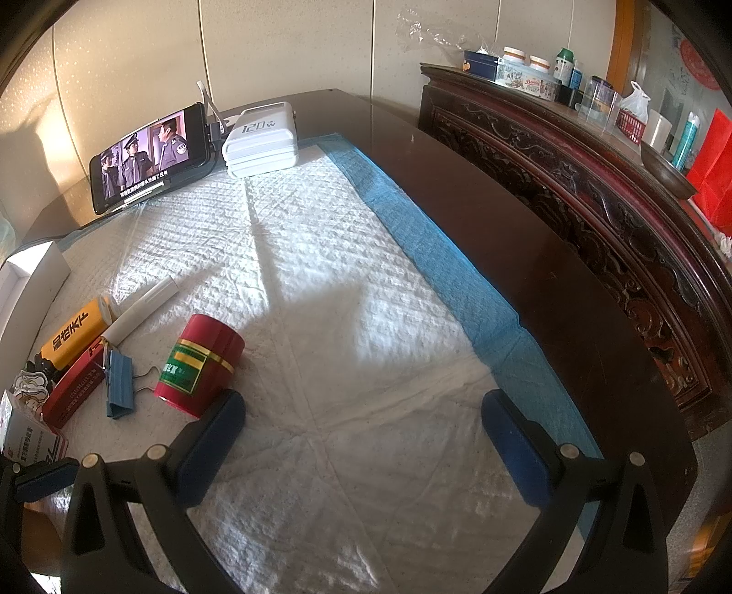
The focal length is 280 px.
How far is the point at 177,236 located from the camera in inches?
7.16

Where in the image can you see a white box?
(27,278)

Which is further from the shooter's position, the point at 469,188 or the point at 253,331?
the point at 469,188

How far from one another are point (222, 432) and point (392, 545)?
0.250 ft

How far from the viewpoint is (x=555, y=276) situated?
16.0 cm

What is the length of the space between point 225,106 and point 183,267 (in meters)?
0.567

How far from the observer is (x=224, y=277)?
0.511 ft

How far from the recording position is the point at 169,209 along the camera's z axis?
0.209m

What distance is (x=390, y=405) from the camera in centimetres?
11.2

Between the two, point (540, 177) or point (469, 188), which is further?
point (540, 177)

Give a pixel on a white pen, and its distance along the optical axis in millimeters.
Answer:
(142, 310), 132 millimeters

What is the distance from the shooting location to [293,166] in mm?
239

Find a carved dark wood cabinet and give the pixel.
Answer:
[594,182]

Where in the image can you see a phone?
(151,156)

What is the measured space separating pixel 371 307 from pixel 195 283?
11.0cm

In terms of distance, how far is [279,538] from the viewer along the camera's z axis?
7.7cm

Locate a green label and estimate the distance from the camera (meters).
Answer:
[183,372], 0.090 meters

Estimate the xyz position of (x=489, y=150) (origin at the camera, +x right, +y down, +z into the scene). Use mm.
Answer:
(263, -331, 482)

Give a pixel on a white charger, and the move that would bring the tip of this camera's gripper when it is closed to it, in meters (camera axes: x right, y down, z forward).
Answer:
(261,137), offset (-0.092, -0.188, 0.076)

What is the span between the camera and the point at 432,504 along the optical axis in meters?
0.086

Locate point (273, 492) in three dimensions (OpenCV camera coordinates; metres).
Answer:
(-0.035, 0.072, 0.089)

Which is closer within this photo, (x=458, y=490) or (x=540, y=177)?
(x=458, y=490)

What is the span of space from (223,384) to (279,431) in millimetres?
30
